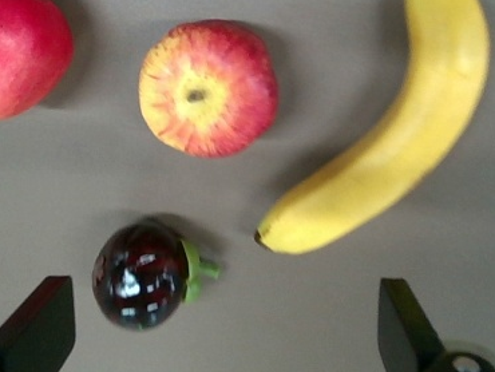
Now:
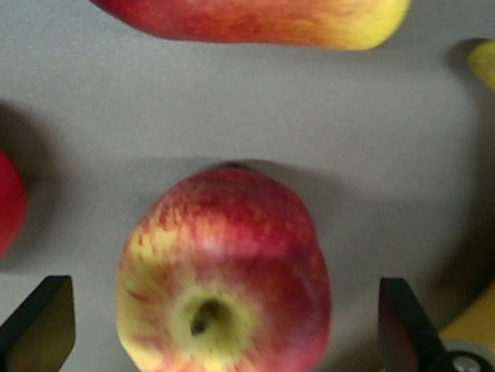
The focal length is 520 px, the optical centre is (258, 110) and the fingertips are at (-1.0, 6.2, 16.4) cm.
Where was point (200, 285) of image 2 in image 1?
[194, 70]
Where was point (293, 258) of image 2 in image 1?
[251, 55]
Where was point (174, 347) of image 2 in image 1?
[177, 111]
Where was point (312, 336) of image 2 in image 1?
[264, 104]
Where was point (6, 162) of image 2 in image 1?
[61, 16]
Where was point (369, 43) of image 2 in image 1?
out of view
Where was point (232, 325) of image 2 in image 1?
[212, 100]
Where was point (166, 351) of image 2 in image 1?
[172, 114]
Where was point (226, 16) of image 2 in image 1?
out of view
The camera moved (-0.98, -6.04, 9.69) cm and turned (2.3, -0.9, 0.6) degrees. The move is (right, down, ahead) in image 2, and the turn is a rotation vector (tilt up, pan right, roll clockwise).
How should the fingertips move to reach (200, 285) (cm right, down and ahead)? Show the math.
Same point in image 1: (194, 70)
Lens distortion: small
Corrected for the turn = (194, 70) rotated by (-2.3, 0.9, -0.6) degrees = (202, 92)
Parallax in y = 92 - 285 = -193 px
Pixels from centre = 92 - 110 = -18 px
Depth = (focal length * move down - pixels from centre * move ahead) / parallax = (520 * (-6.04) - (-18) * 9.69) / (-193) = (-3140.8 - (-174.42)) / (-193) = -2966.38 / (-193) = 15.4 cm
Right of the camera = (x - centre x) * depth / focal length = (200 - 258) * 15.4 / 520 = -1.7 cm
Down from the camera = (y - centre y) * depth / focal length = (285 - 110) * 15.4 / 520 = 5.2 cm
From the fingertips = (right, down, depth) - fingertips = (-1.7, 5.2, 15.4) - (-1.0, 6.2, 16.4) = (-0.7, -1.0, -1.0) cm
Between the fingers? maybe
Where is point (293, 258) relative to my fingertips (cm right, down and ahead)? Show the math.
Same point in image 1: (251, 55)
Lens distortion: small
Corrected for the turn = (251, 55) rotated by (-2.3, 0.9, -0.6) degrees = (259, 76)
Parallax in y = 76 - 258 = -182 px
Pixels from centre = 76 - 110 = -34 px
Depth = (focal length * move down - pixels from centre * move ahead) / parallax = (520 * (-6.04) - (-34) * 9.69) / (-182) = (-3140.8 - (-329.46)) / (-182) = -2811.34 / (-182) = 15.4 cm
Right of the camera = (x - centre x) * depth / focal length = (293 - 258) * 15.4 / 520 = 1.0 cm
Down from the camera = (y - centre y) * depth / focal length = (258 - 110) * 15.4 / 520 = 4.4 cm
From the fingertips = (right, down, depth) - fingertips = (1.0, 4.4, 15.4) - (-1.0, 6.2, 16.4) = (2.0, -1.8, -1.0) cm
Between the fingers? no
